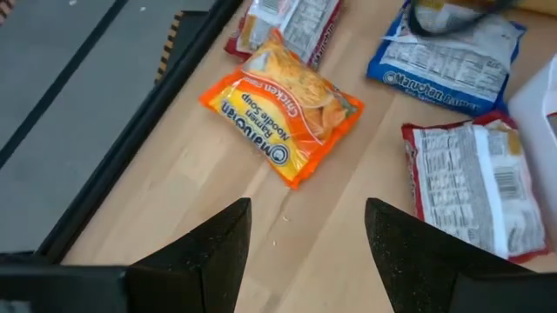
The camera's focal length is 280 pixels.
Does nudging the orange packet located at column 285, row 107 on its right side, as the camera sees it, move it farther or closer, relative to the blue Maruchan packet located at column 449, row 70? -> farther
From the camera, which is not to the right of the other, the orange packet located at column 285, row 107 or the blue Maruchan packet located at column 449, row 70? -> the orange packet
